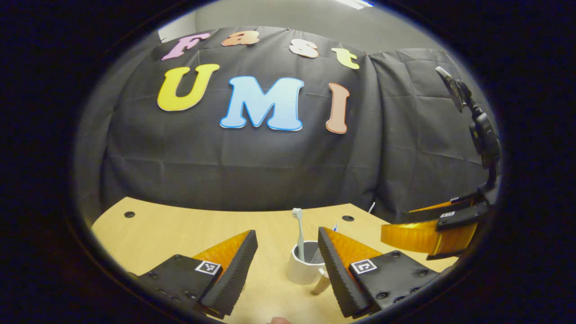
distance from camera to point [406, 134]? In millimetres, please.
Roughly 664 mm from the viewpoint.
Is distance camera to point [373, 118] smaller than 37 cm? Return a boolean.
false
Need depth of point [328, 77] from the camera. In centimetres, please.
Estimated at 73.2 cm.
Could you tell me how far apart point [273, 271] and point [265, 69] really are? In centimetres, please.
approx 97.6 cm
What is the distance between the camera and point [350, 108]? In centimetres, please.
80.0 cm, roughly.
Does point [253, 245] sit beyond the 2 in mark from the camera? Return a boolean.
true
